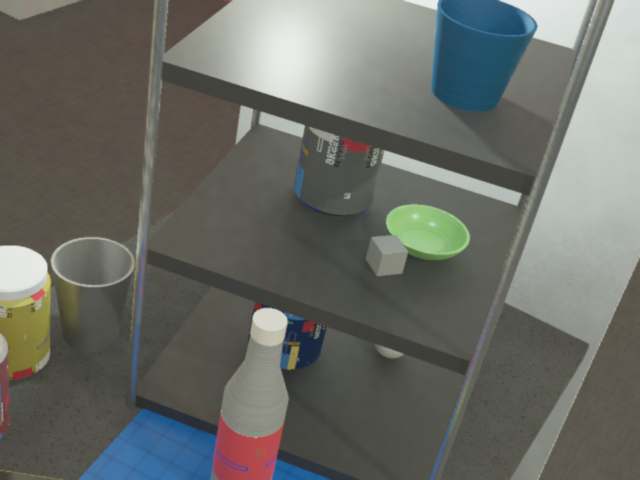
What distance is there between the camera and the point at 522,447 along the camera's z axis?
1067 millimetres

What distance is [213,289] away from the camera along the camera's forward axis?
117.5 cm

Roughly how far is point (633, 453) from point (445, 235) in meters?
1.302

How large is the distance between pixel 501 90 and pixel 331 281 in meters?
0.243

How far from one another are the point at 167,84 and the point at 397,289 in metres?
2.335

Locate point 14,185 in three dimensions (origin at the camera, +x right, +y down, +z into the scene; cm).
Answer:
(-81.1, -14.5, 249.1)

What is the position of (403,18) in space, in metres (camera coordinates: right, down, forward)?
(0.085, -0.225, 0.955)

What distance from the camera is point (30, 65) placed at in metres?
3.048

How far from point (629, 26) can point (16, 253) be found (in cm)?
71.2

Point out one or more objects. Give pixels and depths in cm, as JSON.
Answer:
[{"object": "bowl", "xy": [428, 231], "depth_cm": 99.5}]

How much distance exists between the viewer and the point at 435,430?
104.1 cm

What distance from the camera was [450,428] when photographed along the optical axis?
88.4cm

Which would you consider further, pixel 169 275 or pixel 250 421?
pixel 169 275

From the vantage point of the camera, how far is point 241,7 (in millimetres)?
906

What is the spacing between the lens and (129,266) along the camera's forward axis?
105.9 cm

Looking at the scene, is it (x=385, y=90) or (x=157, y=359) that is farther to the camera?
(x=157, y=359)

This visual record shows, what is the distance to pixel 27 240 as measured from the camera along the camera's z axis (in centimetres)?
231.2

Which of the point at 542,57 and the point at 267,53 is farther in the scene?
the point at 542,57
